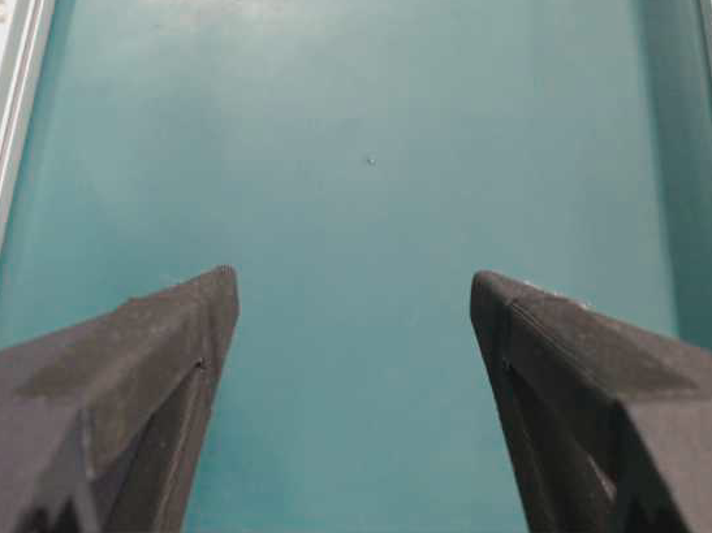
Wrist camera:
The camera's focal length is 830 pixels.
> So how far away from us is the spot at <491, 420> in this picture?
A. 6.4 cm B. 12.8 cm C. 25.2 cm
C
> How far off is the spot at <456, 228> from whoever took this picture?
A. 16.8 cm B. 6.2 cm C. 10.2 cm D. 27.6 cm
D
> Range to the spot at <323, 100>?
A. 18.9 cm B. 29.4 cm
B
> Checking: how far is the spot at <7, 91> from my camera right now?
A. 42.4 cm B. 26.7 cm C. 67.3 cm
B
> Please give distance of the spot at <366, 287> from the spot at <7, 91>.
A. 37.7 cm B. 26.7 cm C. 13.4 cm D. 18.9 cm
C
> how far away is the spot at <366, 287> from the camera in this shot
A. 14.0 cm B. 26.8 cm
B
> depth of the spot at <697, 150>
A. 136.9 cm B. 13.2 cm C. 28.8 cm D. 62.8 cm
C
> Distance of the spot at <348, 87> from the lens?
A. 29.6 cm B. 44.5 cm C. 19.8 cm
A
